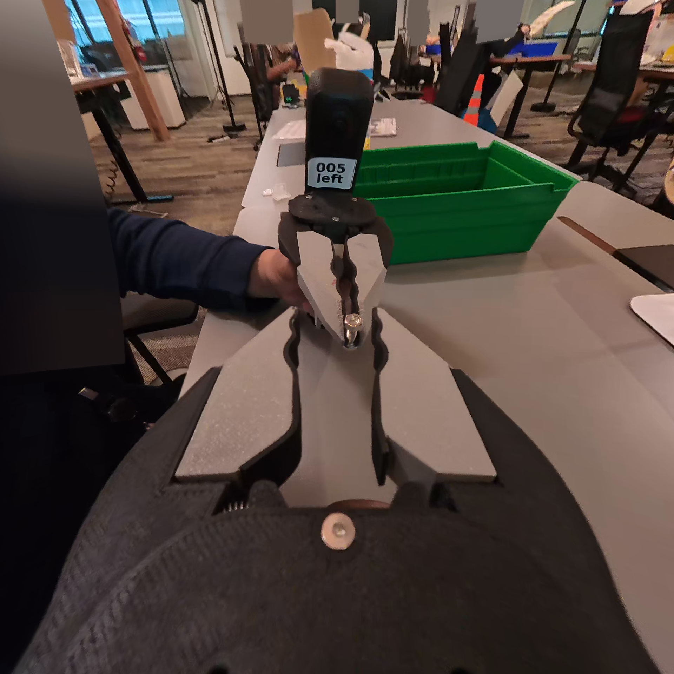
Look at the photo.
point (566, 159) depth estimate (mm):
2983
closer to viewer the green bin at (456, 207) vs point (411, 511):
point (411, 511)
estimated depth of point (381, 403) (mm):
81
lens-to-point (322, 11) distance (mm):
1234
